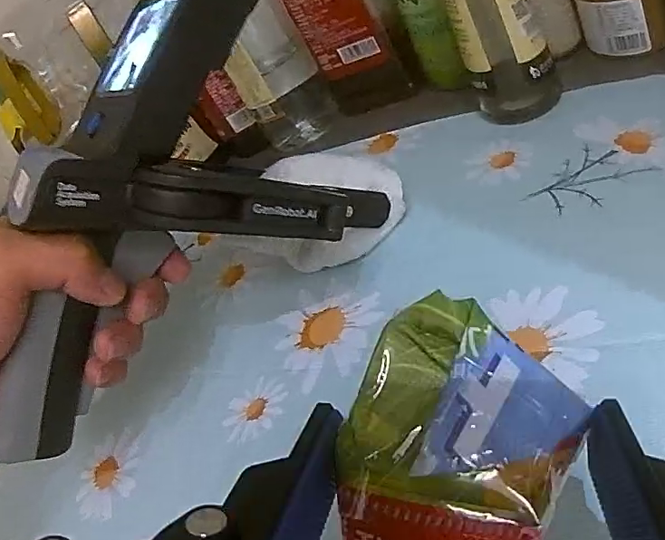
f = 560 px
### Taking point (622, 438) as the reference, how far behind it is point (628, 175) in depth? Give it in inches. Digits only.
5.8

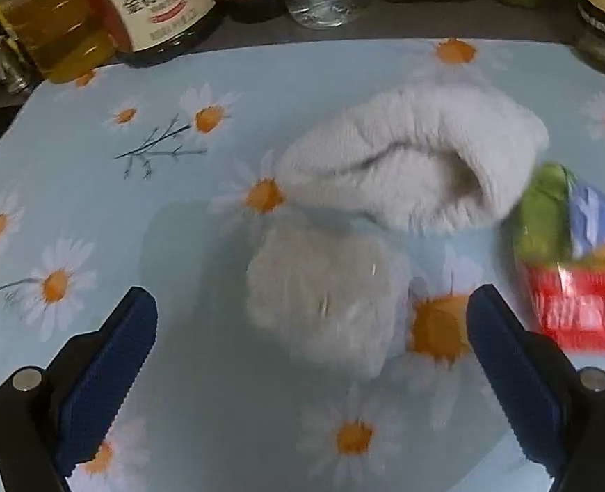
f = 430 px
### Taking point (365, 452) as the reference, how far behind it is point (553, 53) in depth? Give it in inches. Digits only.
2.2

